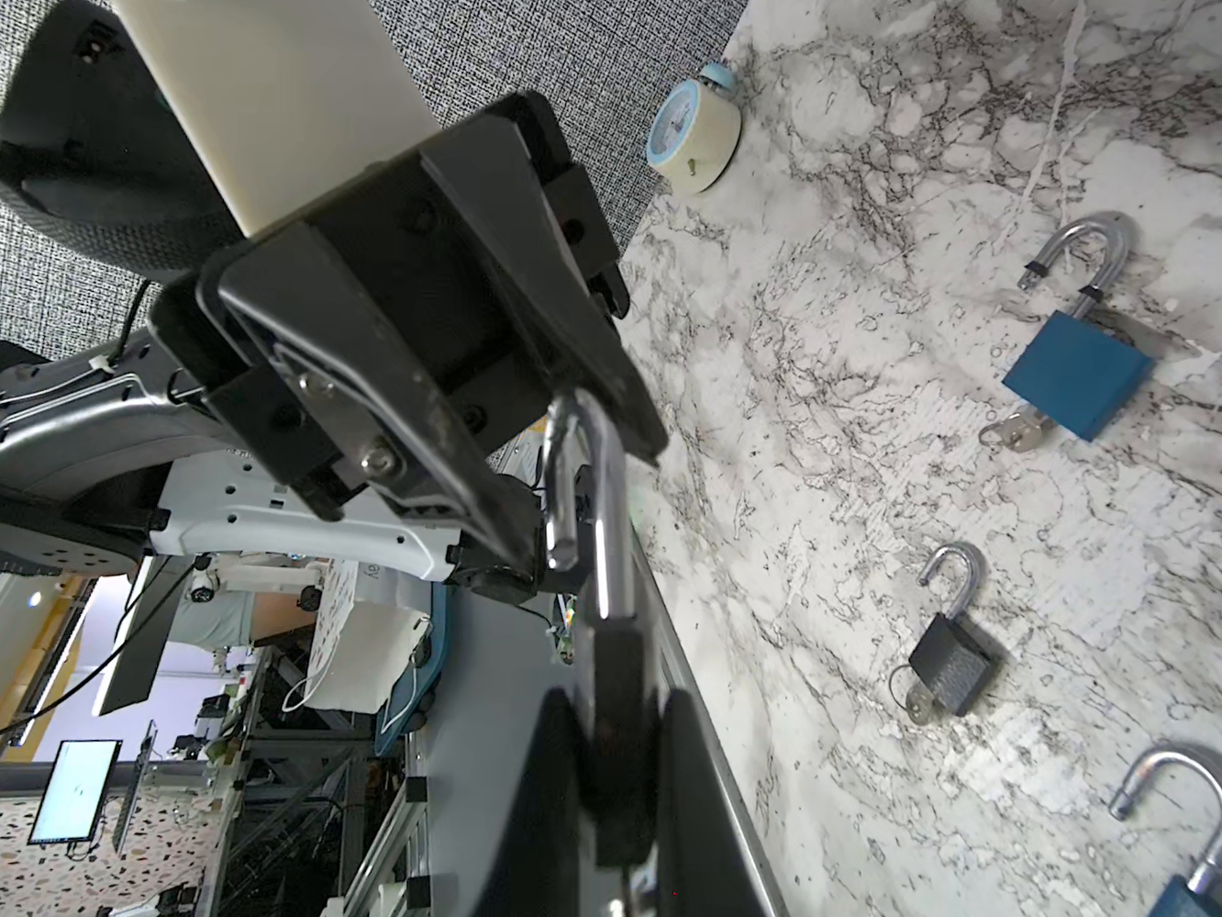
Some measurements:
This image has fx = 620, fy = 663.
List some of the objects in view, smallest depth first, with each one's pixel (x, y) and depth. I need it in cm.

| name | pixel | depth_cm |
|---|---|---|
| blue padlock | [1074, 375] | 26.5 |
| small gray padlock | [951, 667] | 27.7 |
| round alarm clock | [694, 135] | 54.4 |

